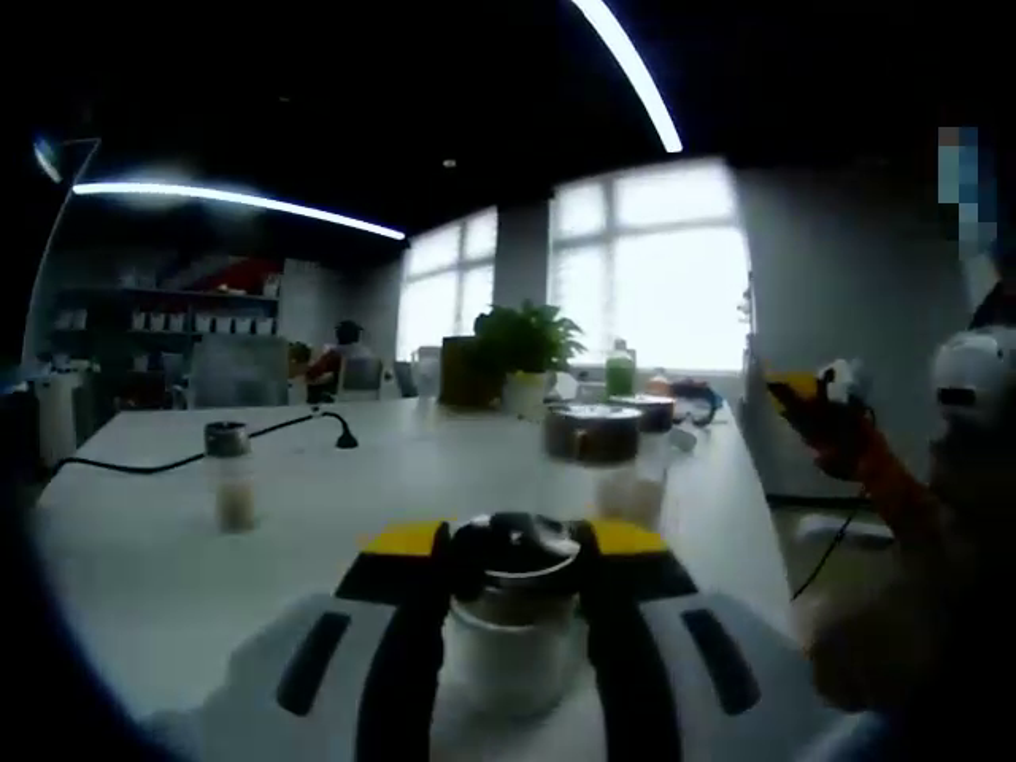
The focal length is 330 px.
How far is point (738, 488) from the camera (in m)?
0.339
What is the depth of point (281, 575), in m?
0.152
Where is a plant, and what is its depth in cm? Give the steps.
Position in the image: (531, 340)
Edges: (477, 336), (573, 336)
Apparent size = 573 - 477 = 96 px
Physical size ~ 31.7 cm
Depth = focal length * physical size / apparent size = 330 * 31.7 / 96 = 109.0 cm
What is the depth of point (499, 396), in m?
1.167
